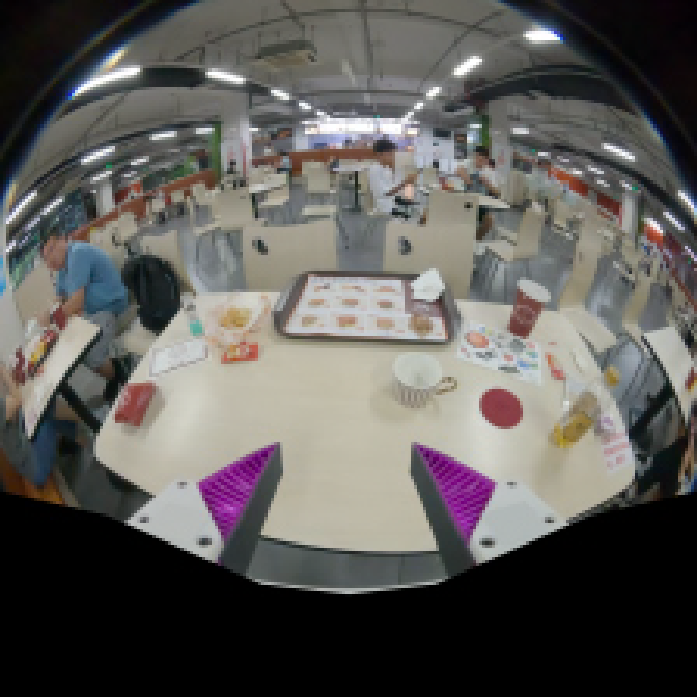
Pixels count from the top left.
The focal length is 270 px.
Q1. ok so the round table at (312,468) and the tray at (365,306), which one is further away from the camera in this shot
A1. I think the tray.

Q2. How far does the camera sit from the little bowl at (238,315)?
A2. Estimated at 59.1cm.

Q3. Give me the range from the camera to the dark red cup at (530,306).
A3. Close to 51.4cm.

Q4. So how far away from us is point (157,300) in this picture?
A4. Roughly 106.1cm.

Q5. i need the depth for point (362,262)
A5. Close to 252.8cm.

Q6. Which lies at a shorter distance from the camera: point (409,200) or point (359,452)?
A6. I'd say point (359,452).

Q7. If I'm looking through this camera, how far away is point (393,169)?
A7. It's roughly 219.6cm from the lens.

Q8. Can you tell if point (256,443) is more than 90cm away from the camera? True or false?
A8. false

